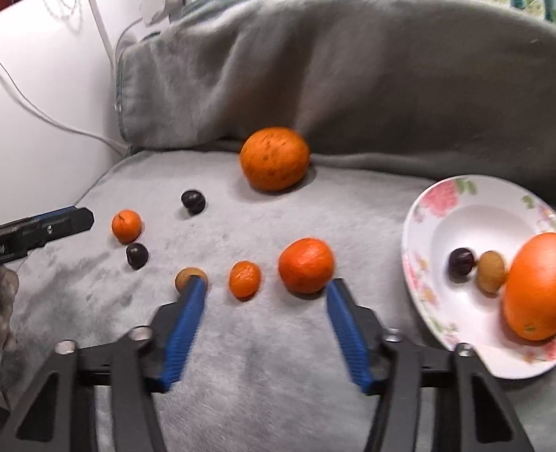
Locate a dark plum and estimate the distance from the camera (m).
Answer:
(461, 262), 0.154 m

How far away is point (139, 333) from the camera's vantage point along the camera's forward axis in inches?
2.76

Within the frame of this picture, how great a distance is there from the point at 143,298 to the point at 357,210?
0.686 feet

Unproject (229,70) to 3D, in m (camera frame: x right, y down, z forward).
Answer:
(-0.052, -0.174, 0.258)

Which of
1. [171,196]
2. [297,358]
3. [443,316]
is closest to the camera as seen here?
[443,316]

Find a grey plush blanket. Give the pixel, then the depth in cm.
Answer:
[270, 374], 15.0 cm

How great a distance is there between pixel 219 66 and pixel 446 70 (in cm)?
24.3

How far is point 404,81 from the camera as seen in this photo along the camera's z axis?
195 mm

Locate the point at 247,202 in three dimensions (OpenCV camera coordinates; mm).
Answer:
(-32, -24, 274)

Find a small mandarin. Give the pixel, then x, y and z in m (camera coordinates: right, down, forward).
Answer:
(245, 279), at (-0.023, 0.039, 0.189)

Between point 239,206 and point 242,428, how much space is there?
20.6 cm

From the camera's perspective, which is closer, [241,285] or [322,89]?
[241,285]

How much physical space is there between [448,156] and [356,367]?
25.4 centimetres

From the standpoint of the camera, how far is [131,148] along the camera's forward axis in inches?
16.46

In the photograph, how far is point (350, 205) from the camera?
0.243 m

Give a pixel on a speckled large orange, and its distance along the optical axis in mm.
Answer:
(274, 158), 248 mm

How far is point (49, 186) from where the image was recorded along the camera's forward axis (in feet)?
1.028

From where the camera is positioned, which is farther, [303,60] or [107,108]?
[107,108]

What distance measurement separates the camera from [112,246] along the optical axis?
0.265 m

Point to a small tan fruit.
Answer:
(187, 276)

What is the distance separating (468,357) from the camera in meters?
0.060

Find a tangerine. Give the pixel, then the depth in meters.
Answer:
(306, 265), 0.172 meters

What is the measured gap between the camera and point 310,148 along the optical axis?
1.018 feet
